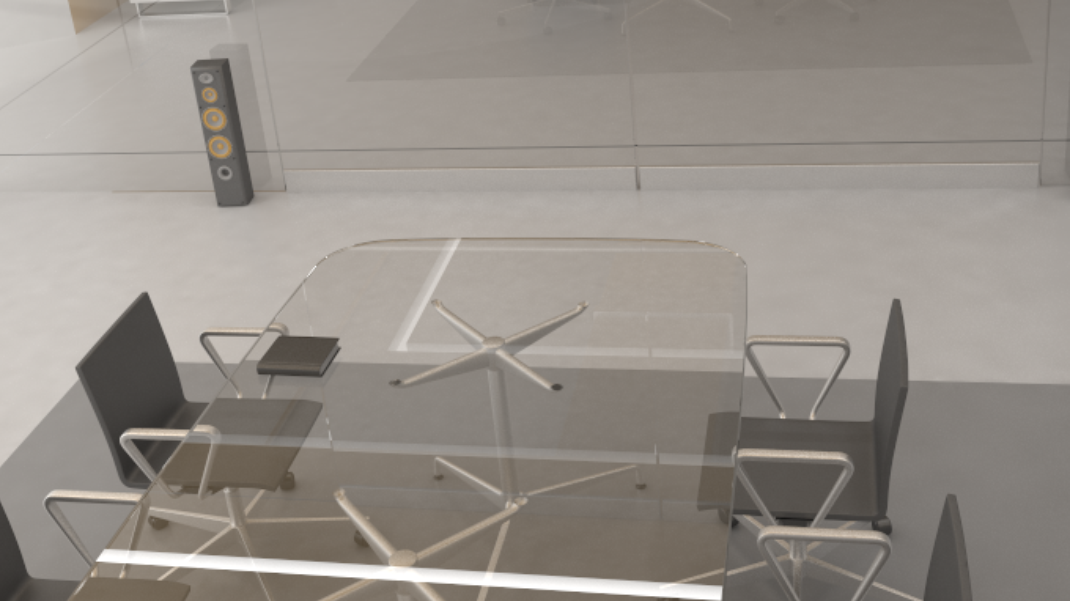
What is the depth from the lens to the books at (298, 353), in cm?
378.1
